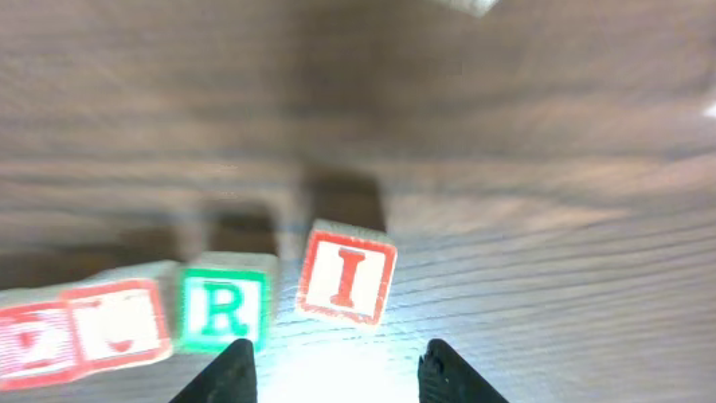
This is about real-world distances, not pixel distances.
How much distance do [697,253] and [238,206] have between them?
199mm

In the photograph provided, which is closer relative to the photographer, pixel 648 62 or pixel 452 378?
pixel 452 378

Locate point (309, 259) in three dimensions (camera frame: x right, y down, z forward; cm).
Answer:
(-1.7, 2.1, 15.3)

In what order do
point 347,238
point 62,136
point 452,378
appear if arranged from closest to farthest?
point 452,378 < point 347,238 < point 62,136

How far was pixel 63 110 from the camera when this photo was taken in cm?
17.3

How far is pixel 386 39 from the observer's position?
0.181 m

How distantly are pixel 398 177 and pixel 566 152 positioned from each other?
72 mm

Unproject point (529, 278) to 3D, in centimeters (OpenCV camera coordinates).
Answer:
(7.4, 3.3, 19.1)

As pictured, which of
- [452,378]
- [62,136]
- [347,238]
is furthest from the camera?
[62,136]

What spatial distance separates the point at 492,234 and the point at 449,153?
0.128 feet

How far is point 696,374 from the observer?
0.199 metres

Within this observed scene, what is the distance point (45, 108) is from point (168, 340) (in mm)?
110

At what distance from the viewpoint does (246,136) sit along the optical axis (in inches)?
7.05

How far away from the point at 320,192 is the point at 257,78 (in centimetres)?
5.4

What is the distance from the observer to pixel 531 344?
19.3cm

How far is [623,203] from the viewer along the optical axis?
192mm

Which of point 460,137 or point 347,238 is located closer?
point 347,238

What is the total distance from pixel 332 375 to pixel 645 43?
0.193 metres

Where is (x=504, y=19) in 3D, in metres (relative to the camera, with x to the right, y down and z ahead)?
(0.060, -0.075, 0.184)

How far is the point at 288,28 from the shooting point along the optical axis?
178 mm

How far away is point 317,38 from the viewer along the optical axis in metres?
0.179

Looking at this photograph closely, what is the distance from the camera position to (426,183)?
18.6 centimetres

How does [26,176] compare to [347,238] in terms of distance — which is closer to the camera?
[347,238]
